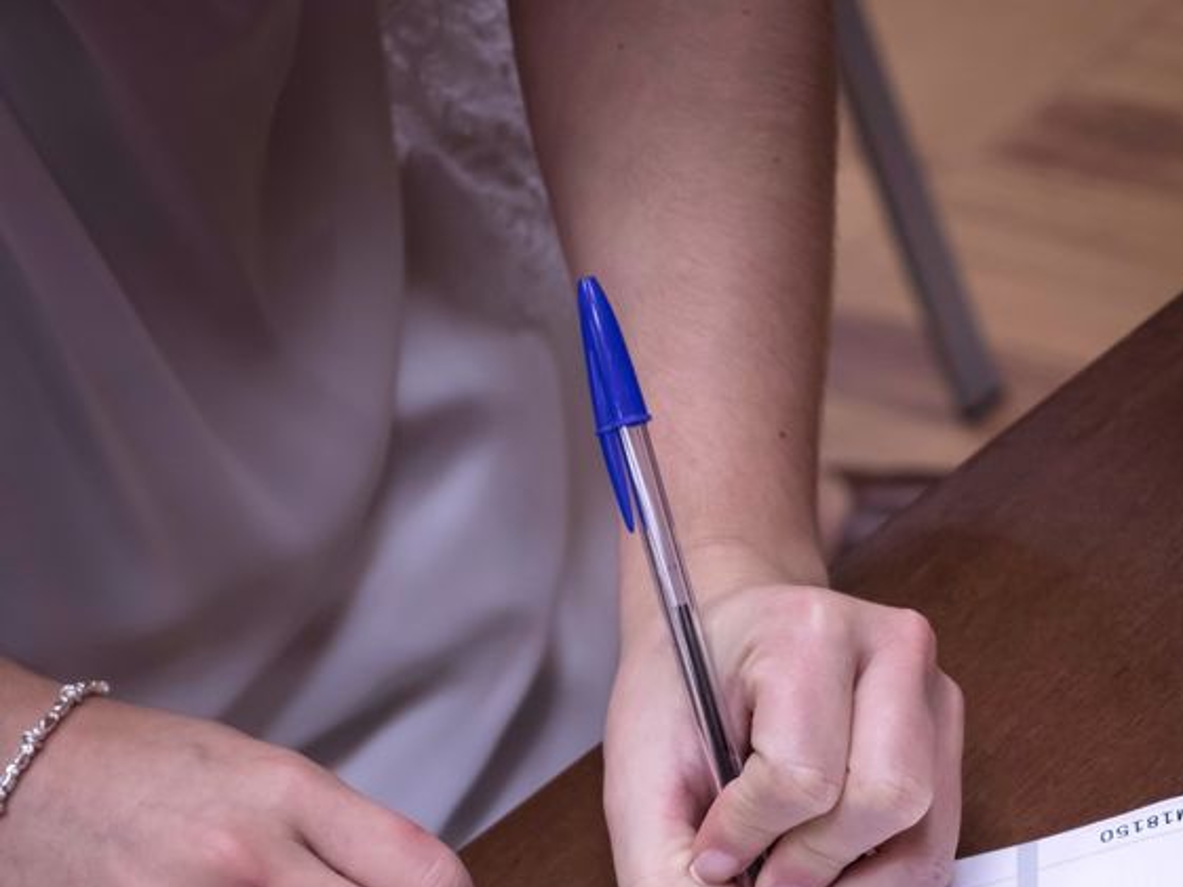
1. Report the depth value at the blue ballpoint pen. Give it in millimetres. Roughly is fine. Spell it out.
six hundred five millimetres
